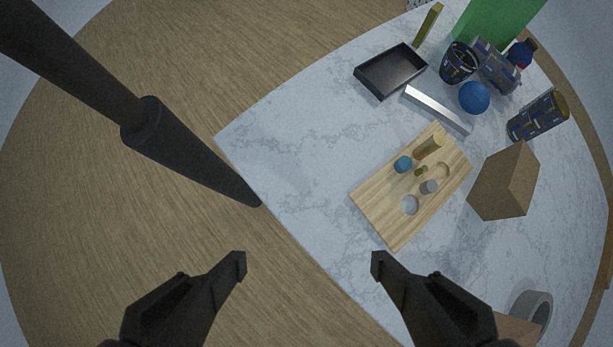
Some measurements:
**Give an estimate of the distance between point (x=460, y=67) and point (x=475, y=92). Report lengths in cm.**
4.6

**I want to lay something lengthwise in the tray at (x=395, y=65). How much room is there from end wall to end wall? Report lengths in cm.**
11.8

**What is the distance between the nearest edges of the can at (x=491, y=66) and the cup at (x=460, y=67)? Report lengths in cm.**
3.9

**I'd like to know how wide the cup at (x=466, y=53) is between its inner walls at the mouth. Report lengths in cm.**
5.6

